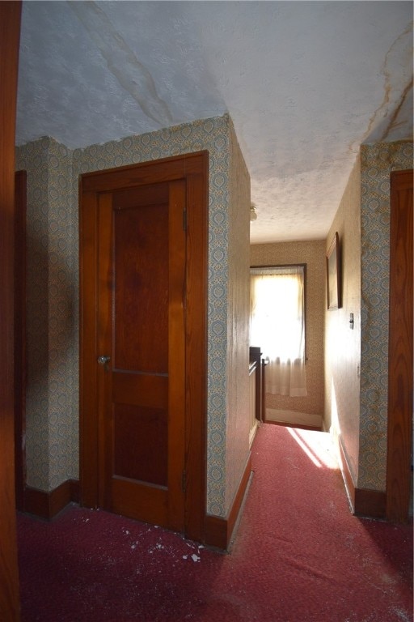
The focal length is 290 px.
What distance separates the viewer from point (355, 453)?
191 centimetres

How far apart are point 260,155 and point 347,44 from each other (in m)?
0.87

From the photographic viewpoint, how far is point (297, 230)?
3793 millimetres

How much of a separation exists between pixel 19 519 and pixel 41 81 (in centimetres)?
239

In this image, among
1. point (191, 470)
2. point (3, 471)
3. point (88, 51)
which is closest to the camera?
point (3, 471)

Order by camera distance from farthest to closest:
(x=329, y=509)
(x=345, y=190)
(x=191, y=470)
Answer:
(x=345, y=190) > (x=329, y=509) > (x=191, y=470)

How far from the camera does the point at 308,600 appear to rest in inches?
49.0

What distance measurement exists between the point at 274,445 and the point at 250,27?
295 centimetres

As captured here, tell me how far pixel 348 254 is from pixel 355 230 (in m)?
0.34

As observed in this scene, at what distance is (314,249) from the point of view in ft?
14.2

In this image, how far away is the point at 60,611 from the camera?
119 centimetres

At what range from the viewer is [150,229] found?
171 cm

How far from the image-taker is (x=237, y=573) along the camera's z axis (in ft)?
4.52

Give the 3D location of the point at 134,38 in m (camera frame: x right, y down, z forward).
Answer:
(-0.28, -1.05, 1.10)

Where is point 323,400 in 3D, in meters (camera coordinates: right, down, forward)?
(1.73, 1.33, 4.27)

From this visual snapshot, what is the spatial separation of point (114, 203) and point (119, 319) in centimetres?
72

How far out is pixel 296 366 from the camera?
14.5ft

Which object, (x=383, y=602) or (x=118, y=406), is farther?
(x=118, y=406)

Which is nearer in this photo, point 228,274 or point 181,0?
point 181,0

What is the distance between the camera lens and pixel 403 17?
102cm

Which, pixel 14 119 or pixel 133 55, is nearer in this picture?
pixel 14 119

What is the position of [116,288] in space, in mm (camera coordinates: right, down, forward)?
(-569, -139, 1789)

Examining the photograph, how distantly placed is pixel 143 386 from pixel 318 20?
1.82m
